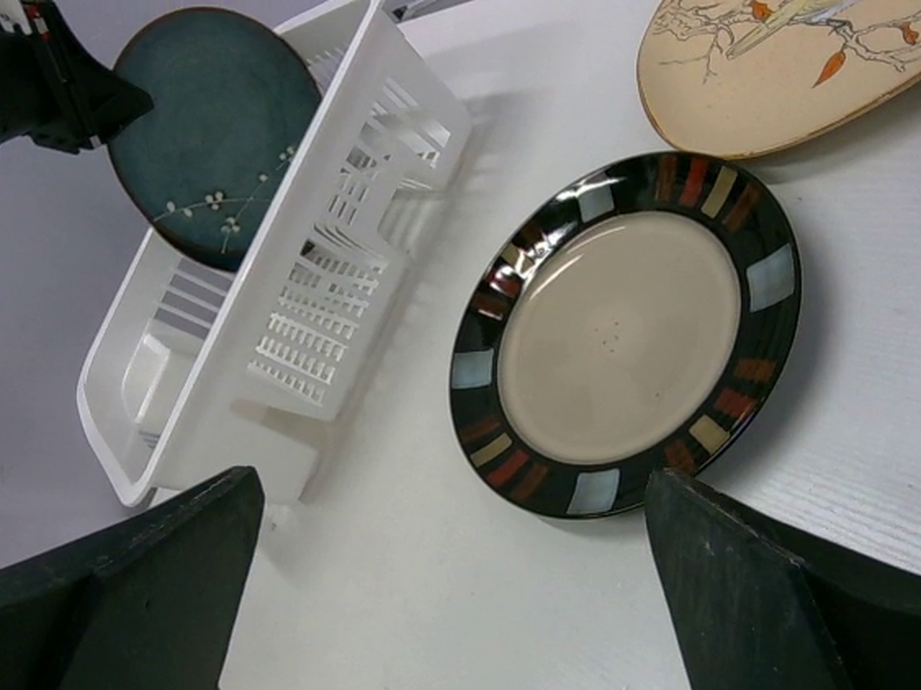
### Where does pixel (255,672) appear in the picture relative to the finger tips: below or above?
In the picture, pixel (255,672) is below the finger tips.

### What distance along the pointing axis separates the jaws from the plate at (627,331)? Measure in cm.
Along the gripper's pointing direction, the plate at (627,331) lies ahead of the fingertips by 18.5 centimeters.

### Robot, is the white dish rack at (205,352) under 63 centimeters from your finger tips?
yep

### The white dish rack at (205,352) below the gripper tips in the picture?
Nope.

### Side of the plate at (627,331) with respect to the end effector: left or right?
The lateral correction needed for the plate at (627,331) is to the right.

